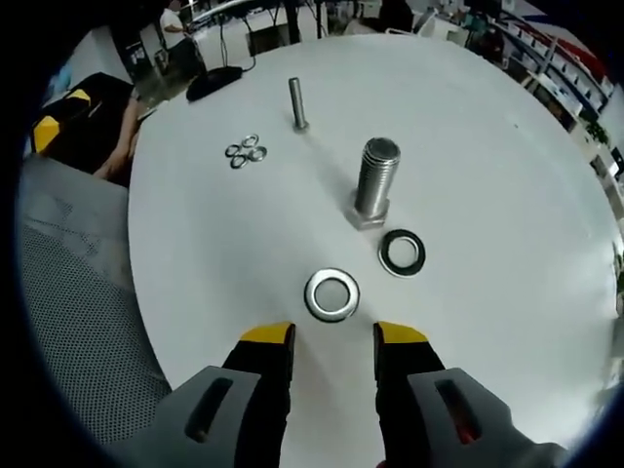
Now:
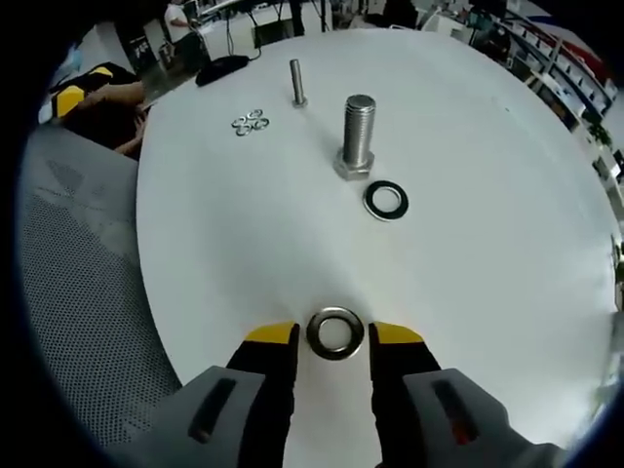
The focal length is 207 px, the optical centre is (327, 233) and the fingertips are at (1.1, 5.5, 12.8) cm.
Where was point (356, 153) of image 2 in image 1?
[372, 204]
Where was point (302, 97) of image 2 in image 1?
[304, 121]
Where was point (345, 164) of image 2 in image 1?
[358, 213]
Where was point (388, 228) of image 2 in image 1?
[405, 282]
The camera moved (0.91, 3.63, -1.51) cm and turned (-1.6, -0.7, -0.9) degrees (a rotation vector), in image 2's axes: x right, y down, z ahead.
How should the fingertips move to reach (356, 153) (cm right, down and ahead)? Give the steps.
In image 1: (372, 204)
Lens distortion: too large to triangulate
Depth ≈ 14.1 cm
Right of the camera ≈ 2.1 cm
Down from the camera ≈ -5.8 cm
From the fingertips = (right, down, depth) - fingertips = (2.1, -5.8, 14.1) - (1.1, 5.5, 12.8) = (1.0, -11.3, 1.3) cm
Would the fingertips close on that exact spot? no
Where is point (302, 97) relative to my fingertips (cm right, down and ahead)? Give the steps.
In image 1: (304, 121)
Lens distortion: too large to triangulate
Depth ≈ 19.6 cm
Right of the camera ≈ -2.9 cm
Down from the camera ≈ -15.4 cm
From the fingertips = (right, down, depth) - fingertips = (-2.9, -15.4, 19.6) - (1.1, 5.5, 12.8) = (-4.0, -20.9, 6.8) cm
Would the fingertips close on that exact spot? no
